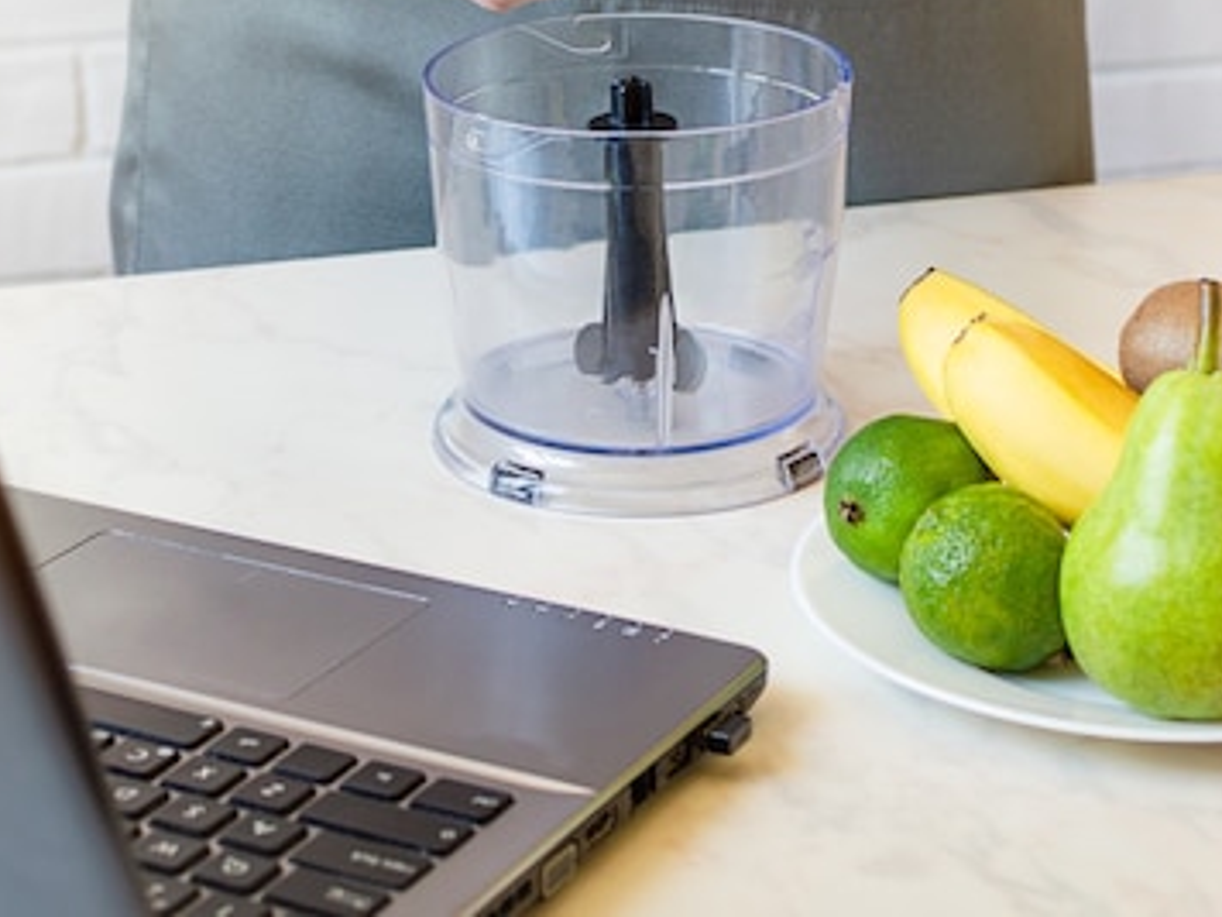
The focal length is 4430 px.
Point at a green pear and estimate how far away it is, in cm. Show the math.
Position in the image: (1192, 554)
Edges: (1185, 719), (1206, 283)
Size in the image = √((1206 − 1185)² + (719 − 283)²) = 437 px
True size ≈ 11.1 cm
Depth = focal length × true size ÷ size in the image = 4430 × 11.1 ÷ 437 = 112.5 cm
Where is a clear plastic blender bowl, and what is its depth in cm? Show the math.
Position in the image: (640, 259)
Edges: (636, 513), (640, 15)
Size in the image = √((640 − 636)² + (513 − 15)²) = 498 px
True size ≈ 15.5 cm
Depth = focal length × true size ÷ size in the image = 4430 × 15.5 ÷ 498 = 137.9 cm
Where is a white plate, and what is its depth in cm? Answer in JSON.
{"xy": [1100, 716], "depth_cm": 115.0}
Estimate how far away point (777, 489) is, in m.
1.332
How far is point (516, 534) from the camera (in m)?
1.308
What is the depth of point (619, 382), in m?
1.379
